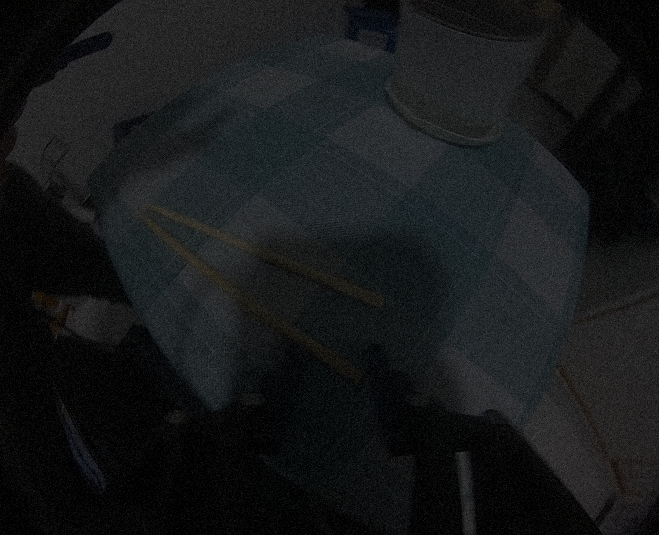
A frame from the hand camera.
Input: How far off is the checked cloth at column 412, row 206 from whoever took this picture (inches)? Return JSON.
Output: {"estimate_in": 6.0}
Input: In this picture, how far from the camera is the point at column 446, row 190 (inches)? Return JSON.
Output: {"estimate_in": 6.2}
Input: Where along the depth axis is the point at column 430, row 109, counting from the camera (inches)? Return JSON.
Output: {"estimate_in": 6.4}
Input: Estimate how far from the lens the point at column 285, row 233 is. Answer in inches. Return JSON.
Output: {"estimate_in": 5.6}
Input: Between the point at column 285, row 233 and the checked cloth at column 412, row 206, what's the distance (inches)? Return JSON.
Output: {"estimate_in": 3.2}
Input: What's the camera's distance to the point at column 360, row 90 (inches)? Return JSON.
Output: {"estimate_in": 7.3}
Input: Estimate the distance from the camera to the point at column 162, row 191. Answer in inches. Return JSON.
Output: {"estimate_in": 5.7}
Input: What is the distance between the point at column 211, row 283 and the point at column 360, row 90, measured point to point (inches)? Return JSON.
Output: {"estimate_in": 8.3}
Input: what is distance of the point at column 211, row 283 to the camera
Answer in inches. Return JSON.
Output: {"estimate_in": 5.1}
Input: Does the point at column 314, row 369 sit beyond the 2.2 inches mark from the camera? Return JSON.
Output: {"estimate": true}
